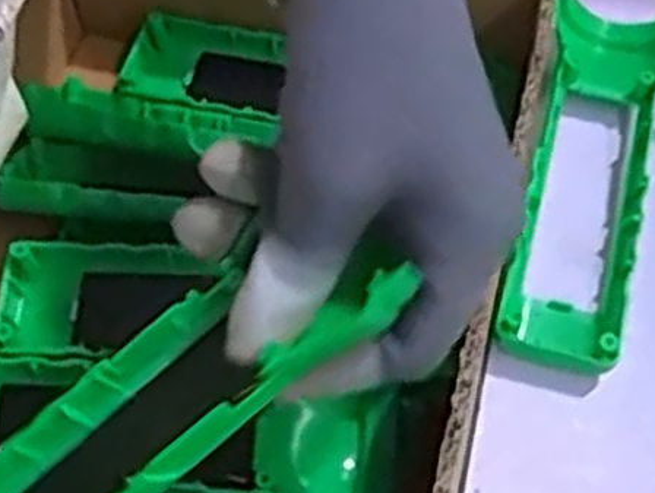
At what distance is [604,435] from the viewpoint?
1.206 feet

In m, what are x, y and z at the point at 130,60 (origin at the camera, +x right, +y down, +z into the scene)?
(-0.085, -0.080, 0.461)

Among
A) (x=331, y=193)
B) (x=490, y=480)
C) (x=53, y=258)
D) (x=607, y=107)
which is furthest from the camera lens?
(x=607, y=107)

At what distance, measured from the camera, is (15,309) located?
39.5 cm

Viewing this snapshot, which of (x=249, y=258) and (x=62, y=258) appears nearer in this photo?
(x=249, y=258)

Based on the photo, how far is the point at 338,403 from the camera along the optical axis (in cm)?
37.8

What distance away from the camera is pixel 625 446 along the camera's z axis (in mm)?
366

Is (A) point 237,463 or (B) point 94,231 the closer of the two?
(A) point 237,463

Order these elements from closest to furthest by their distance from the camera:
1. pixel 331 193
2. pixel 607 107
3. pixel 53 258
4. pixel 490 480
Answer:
pixel 331 193 → pixel 490 480 → pixel 53 258 → pixel 607 107

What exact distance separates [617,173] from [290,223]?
0.189 meters

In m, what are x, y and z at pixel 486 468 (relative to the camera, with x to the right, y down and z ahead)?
(0.052, 0.073, 0.359)

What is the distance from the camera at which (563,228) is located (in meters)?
0.406

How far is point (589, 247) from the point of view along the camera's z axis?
40.6 cm

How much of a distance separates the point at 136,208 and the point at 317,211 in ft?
0.490

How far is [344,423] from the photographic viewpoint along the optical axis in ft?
1.234

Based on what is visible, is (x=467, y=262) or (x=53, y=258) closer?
(x=467, y=262)

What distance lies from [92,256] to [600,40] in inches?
8.97

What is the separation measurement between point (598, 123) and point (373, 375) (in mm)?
194

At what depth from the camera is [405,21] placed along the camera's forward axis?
0.905 ft

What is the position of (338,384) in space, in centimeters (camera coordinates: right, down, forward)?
(0.3, 3.7, 29.3)

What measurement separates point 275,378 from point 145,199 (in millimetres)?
144

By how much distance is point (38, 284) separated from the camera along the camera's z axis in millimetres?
397
